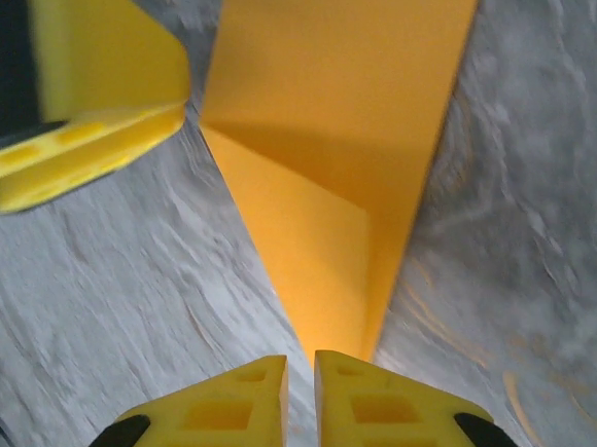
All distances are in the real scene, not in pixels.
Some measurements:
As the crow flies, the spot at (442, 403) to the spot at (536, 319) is 2.8 inches.
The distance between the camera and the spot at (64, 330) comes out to 9.6 inches.
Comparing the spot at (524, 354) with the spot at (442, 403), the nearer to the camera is the spot at (442, 403).
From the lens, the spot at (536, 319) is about 4.7 inches away.
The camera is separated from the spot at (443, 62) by 4.9 inches.
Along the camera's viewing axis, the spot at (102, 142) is 4.8 inches out.
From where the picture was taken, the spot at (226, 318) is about 7.0 inches away.
